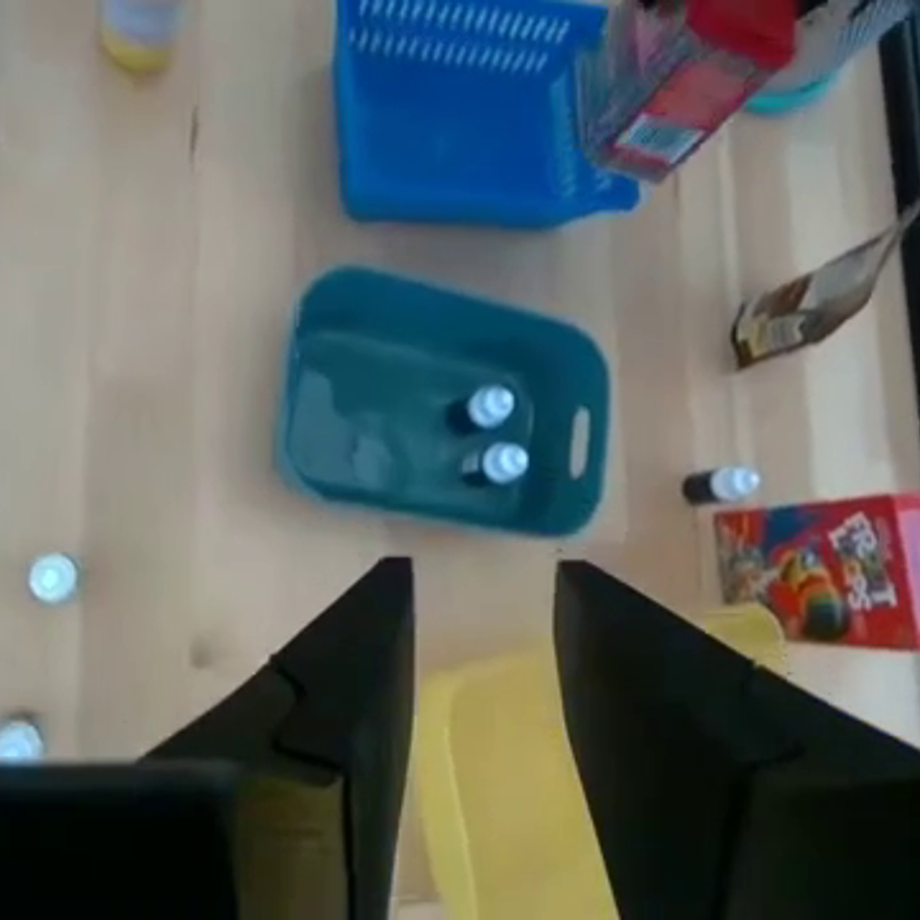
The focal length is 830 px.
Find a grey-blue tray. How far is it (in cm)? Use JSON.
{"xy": [443, 412], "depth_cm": 42.9}
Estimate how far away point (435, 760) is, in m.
0.37
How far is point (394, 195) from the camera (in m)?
0.38
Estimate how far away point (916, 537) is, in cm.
37.5
